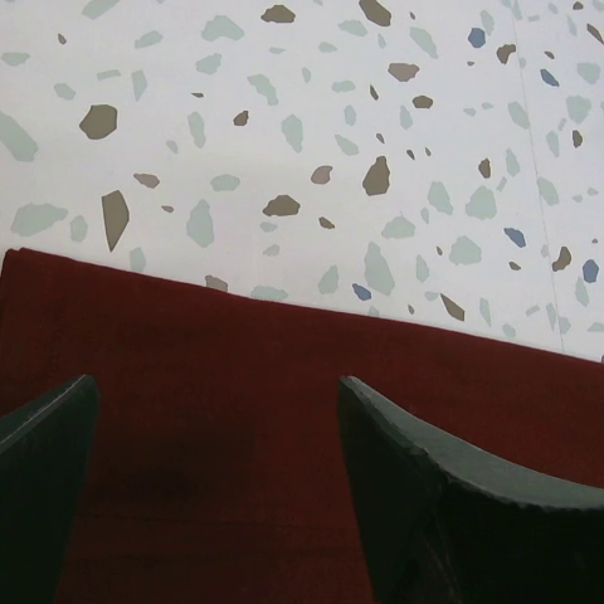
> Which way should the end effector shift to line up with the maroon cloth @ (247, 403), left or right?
Right for the maroon cloth @ (247, 403).
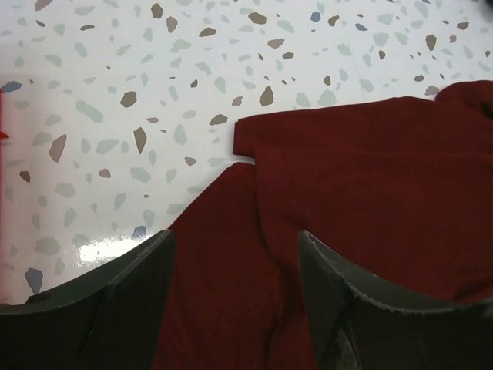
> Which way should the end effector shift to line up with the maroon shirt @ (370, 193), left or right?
Right for the maroon shirt @ (370, 193).
